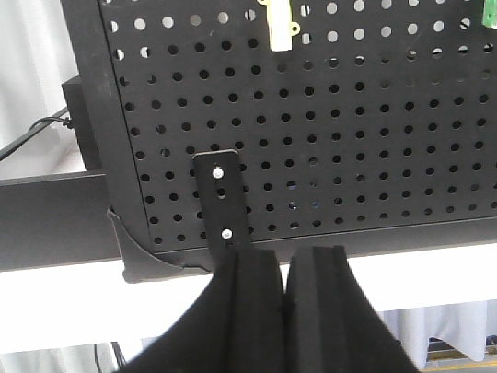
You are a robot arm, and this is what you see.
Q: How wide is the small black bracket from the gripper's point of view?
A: around 3.0 centimeters
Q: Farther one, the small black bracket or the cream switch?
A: the small black bracket
